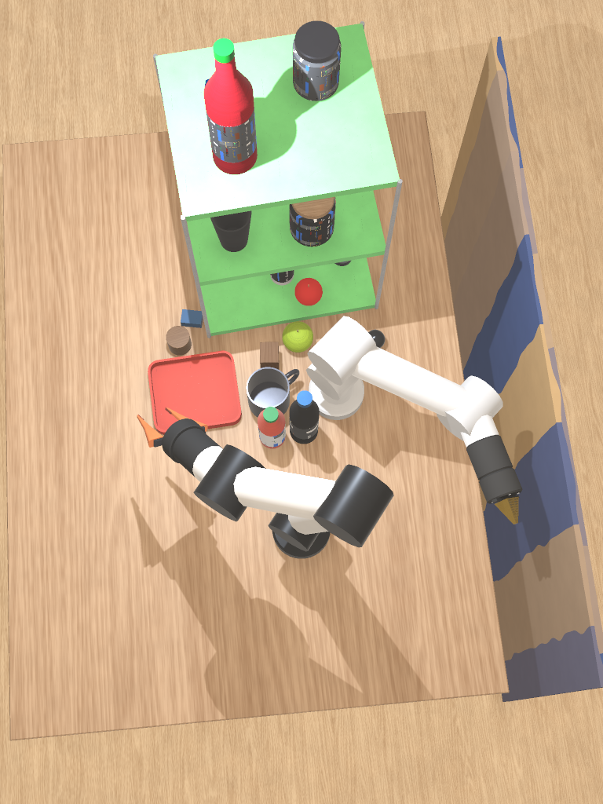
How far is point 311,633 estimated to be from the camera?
215.5cm

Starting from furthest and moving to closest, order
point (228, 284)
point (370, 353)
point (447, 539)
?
point (228, 284)
point (447, 539)
point (370, 353)

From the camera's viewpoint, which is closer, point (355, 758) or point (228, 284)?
point (228, 284)

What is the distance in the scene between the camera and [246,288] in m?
2.354

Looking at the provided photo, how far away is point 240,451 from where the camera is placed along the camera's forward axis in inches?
71.72

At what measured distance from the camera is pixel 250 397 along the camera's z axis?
2.295 meters

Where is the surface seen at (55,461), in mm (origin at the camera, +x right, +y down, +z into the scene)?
(-515, 124, 2256)

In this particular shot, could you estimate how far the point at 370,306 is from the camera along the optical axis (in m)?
2.350

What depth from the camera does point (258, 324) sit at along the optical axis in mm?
2330

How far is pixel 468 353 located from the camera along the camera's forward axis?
2.838 metres

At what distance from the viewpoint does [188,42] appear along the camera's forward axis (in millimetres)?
3362

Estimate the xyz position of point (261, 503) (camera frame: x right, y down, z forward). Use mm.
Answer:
(-67, 168, 1784)

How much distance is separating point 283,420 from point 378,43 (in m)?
1.695

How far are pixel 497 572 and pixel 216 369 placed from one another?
3.040 ft

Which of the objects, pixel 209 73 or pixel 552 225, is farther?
pixel 552 225

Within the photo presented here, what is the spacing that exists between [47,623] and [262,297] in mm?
816

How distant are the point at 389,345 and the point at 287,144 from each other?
62.6 centimetres
